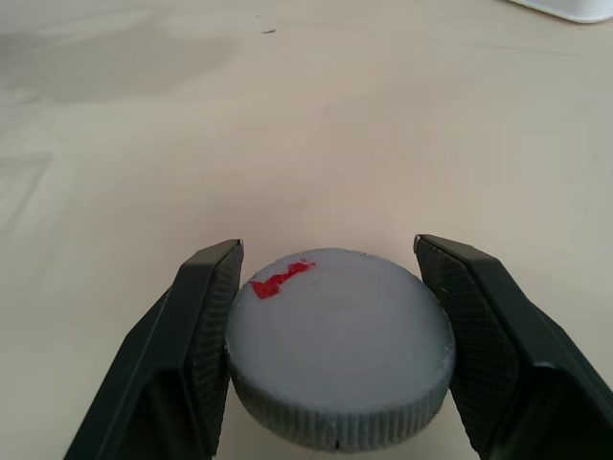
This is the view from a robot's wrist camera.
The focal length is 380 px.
Question: What's the distance from my viewpoint to pixel column 33, row 217? Measure in cm.
Answer: 19.1 centimeters

Question: What's the depth to pixel column 349, row 354? Measure in cm.
Answer: 6.9 centimeters

Question: From where this photo was taken, how far away is the grey lid at column 339, row 358? Measure in cm.
Answer: 6.8 centimeters

Question: What's the as-the-crow-flies distance from pixel column 354, row 333 to the grey lid at column 339, row 358? Measure in cm.
Answer: 0.6 centimeters

Question: How far does pixel column 354, row 333 lie from the point of view of this shot? Measure in cm.
Answer: 7.2 centimeters

Question: Give me the direct distance from pixel column 418, row 302 to pixel column 349, row 354. Measure in cm.
Answer: 2.0 centimeters

